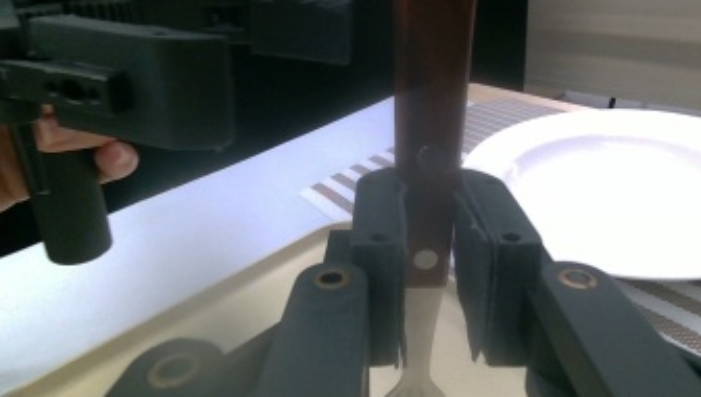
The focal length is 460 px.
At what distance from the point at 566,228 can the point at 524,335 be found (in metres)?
0.253

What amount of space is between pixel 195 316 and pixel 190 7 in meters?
0.215

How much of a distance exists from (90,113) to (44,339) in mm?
309

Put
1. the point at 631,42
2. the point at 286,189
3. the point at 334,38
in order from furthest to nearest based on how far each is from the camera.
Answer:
1. the point at 631,42
2. the point at 286,189
3. the point at 334,38

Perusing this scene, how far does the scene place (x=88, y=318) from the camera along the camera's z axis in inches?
13.42

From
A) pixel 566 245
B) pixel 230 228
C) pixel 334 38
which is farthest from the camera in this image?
pixel 230 228

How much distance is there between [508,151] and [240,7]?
0.260 meters

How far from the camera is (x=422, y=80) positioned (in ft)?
0.239

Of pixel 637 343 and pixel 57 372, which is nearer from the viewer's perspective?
pixel 637 343

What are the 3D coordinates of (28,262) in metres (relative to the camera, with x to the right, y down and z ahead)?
(-0.287, 0.056, 0.430)

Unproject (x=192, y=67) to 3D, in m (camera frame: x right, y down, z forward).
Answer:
(-0.029, -0.024, 0.085)

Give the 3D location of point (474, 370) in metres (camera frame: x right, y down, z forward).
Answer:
(0.063, 0.087, 0.230)

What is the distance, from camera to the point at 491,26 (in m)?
1.145

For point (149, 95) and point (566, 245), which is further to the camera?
point (566, 245)

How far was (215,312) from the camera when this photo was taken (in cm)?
30.9

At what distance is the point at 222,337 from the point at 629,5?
59.80 inches

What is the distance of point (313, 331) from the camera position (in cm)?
5.8

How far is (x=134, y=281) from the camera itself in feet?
1.210

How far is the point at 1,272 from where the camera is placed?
0.423 m

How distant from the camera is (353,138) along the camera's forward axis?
51.7cm

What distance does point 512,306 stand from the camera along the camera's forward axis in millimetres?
74

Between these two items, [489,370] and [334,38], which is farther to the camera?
[489,370]

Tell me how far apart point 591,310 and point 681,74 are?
5.184 feet
